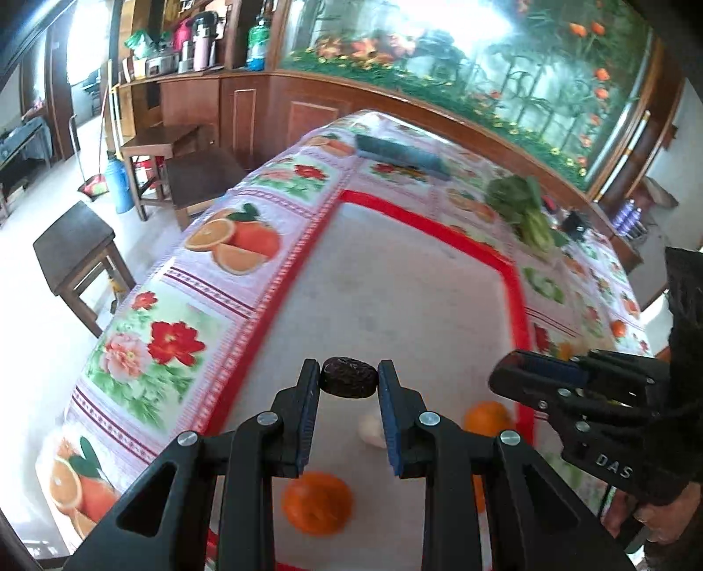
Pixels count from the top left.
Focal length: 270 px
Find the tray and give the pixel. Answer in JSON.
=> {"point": [395, 293]}
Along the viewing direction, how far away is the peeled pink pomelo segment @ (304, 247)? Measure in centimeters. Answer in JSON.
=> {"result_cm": null}
